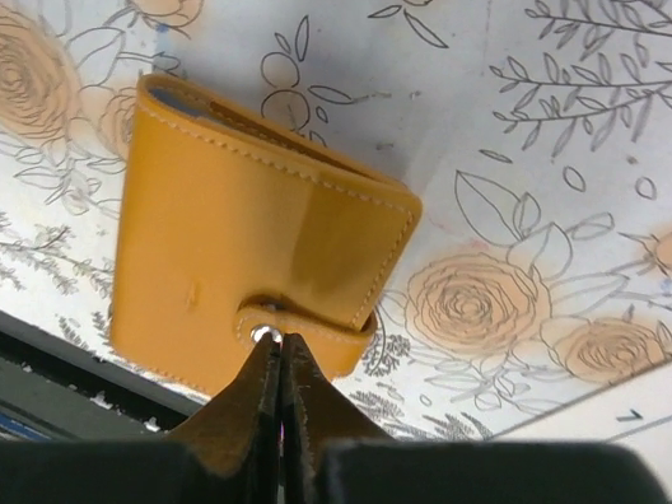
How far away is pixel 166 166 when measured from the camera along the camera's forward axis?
132 mm

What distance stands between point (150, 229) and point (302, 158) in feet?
0.159

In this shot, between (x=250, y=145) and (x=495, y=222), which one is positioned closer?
(x=250, y=145)

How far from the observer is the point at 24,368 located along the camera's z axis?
24.1 centimetres

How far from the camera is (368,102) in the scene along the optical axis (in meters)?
0.135

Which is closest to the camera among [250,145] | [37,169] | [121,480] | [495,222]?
[121,480]

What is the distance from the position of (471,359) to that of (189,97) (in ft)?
0.378

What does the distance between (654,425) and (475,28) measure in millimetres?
133

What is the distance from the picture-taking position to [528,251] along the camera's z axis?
14.9cm

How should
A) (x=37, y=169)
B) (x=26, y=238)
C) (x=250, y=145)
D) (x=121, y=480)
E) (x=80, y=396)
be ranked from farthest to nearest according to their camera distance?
(x=80, y=396), (x=26, y=238), (x=37, y=169), (x=250, y=145), (x=121, y=480)

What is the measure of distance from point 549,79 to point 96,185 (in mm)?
129

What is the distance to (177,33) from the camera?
134mm

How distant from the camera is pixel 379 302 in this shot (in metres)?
0.171

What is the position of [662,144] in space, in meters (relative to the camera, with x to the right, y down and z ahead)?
(0.070, -0.023, 0.127)

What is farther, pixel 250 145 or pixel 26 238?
pixel 26 238

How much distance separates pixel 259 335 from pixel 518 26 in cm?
9.9

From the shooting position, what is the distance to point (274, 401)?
98 millimetres

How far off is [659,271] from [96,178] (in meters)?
0.159

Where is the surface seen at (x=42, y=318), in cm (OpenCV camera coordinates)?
(-12.1, 2.7, 21.6)

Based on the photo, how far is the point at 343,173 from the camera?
128mm

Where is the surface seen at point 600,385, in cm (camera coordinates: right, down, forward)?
(7.9, 4.0, 17.2)

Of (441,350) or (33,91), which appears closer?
(33,91)

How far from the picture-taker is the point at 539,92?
0.412ft
